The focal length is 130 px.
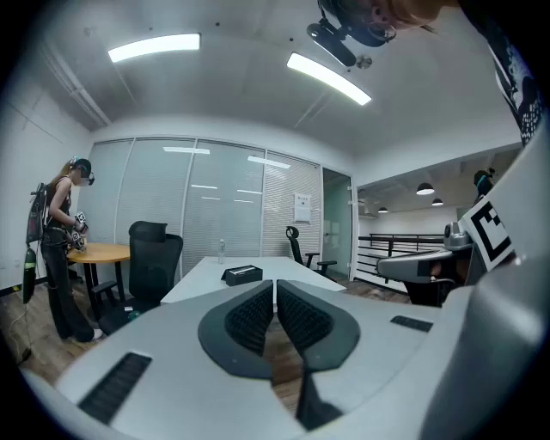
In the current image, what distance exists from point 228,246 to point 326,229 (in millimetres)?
2141

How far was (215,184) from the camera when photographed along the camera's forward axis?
5.590 feet

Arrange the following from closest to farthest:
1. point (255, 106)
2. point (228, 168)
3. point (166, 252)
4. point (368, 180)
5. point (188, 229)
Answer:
point (166, 252)
point (188, 229)
point (228, 168)
point (255, 106)
point (368, 180)

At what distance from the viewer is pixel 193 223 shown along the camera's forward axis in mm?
1578

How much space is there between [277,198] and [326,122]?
2315 millimetres

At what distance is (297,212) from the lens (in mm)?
2072

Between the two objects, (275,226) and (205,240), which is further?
(275,226)

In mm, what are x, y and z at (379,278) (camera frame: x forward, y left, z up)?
(2135, -2248, -1266)

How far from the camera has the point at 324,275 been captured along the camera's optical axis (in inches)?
55.99

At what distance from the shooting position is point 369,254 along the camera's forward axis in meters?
2.792

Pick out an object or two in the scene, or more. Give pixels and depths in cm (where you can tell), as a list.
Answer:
- holder (242, 274): 70.8 cm
- person (60, 250)

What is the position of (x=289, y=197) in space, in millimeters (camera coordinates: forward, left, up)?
(2052, -262, 352)

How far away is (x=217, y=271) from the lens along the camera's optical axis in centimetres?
92.6

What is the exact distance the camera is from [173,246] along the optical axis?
0.880 metres

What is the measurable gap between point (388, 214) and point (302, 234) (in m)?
4.556

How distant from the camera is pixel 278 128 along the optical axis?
82.86 inches

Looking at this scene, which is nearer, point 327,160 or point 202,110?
point 202,110

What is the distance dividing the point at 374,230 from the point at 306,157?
4.440 meters
